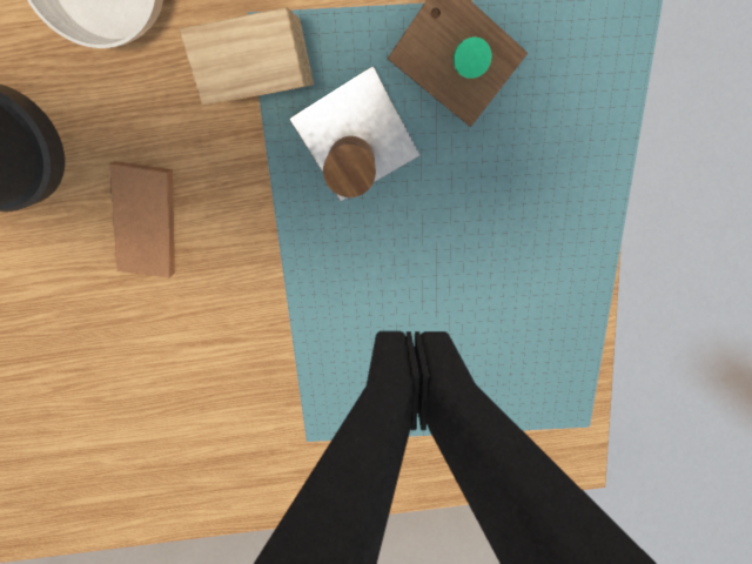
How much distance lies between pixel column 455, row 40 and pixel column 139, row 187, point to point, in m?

0.252

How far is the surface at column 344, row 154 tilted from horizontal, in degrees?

0

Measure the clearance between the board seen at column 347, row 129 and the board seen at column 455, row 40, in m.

0.011

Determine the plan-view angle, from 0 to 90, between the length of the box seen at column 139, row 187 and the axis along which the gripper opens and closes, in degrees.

82

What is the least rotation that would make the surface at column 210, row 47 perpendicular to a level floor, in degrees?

90

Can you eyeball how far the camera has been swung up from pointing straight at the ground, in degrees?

24

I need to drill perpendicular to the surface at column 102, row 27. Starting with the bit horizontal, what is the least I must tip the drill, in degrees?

90

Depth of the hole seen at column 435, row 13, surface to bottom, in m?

0.007

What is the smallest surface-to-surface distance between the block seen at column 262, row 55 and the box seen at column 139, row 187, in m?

0.068

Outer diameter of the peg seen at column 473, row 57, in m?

0.025

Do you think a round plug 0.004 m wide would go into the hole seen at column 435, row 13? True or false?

True

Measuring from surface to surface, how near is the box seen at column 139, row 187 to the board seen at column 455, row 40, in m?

0.180

